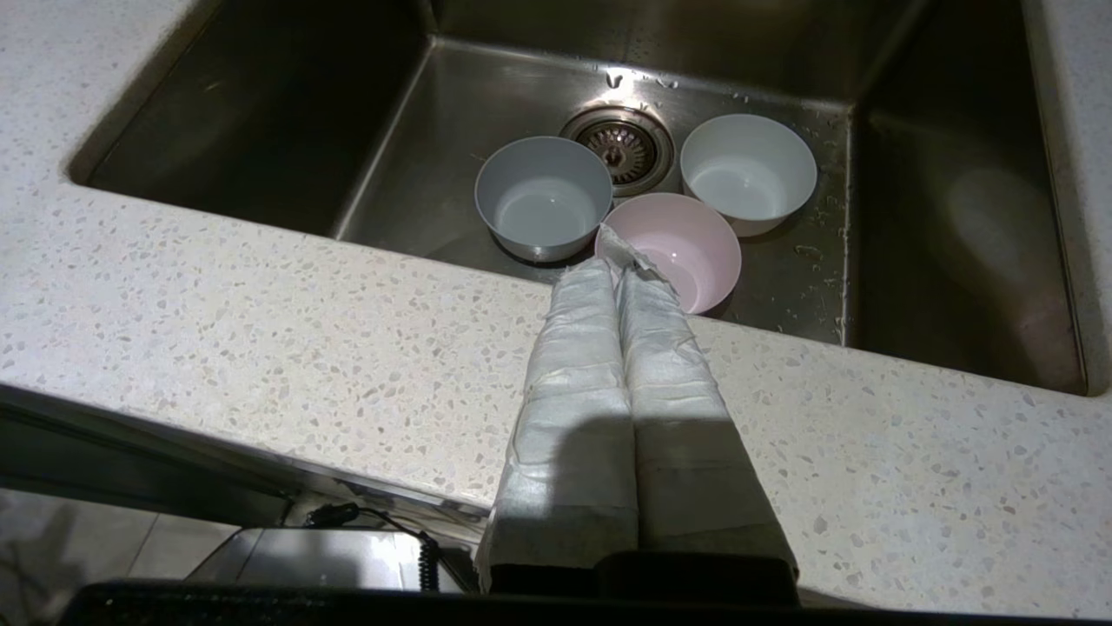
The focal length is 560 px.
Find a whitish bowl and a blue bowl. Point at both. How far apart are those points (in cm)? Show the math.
Whitish bowl: pixel (749, 172), depth ≈ 53.4 cm
Blue bowl: pixel (542, 198), depth ≈ 52.9 cm
Gap in the image plane ≈ 19.9 cm
Depth gap = 53.4 − 52.9 = 0.5 cm
Distance = √(gap in the image plane² + depth gap²) = √(19.9² + 0.5²) = 19.9 cm
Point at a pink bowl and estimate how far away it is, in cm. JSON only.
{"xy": [678, 250], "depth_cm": 48.7}
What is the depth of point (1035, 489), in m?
0.20
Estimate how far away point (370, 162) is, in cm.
54.3
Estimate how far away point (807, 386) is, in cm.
22.3
